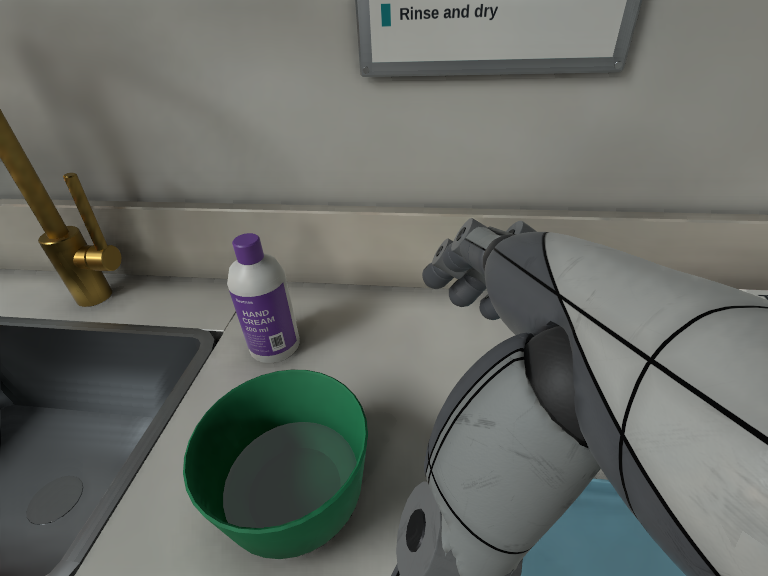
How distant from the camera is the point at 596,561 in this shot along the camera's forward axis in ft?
0.900

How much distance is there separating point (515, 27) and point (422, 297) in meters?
0.278

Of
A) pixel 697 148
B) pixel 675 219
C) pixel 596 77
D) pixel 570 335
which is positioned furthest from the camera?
pixel 675 219

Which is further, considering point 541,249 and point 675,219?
point 675,219

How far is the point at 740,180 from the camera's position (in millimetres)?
408

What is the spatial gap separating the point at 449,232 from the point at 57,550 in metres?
0.529

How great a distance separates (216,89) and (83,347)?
33.3cm

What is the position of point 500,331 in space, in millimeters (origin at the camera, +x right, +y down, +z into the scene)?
(123, 46, 450)

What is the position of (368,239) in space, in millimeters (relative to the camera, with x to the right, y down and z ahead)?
(-18, -55, 481)

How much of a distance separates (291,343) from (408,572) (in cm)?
34.2

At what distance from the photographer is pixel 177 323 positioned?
0.482 m

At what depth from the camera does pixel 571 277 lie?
3.52 inches

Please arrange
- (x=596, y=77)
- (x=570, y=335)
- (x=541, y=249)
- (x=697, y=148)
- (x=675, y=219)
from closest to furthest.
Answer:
(x=570, y=335) < (x=541, y=249) < (x=596, y=77) < (x=697, y=148) < (x=675, y=219)

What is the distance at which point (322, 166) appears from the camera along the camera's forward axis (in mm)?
454

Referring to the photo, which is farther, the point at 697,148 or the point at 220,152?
the point at 220,152

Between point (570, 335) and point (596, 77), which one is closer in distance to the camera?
point (570, 335)

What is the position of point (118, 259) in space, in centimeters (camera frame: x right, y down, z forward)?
(-30.8, -3.3, 49.5)

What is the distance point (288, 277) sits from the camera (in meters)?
0.530

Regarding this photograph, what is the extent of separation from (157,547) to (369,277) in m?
0.323

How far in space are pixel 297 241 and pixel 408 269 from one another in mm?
133

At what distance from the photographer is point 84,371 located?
52.6cm

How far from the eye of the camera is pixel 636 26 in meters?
0.346

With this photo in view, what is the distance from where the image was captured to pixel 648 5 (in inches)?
13.26
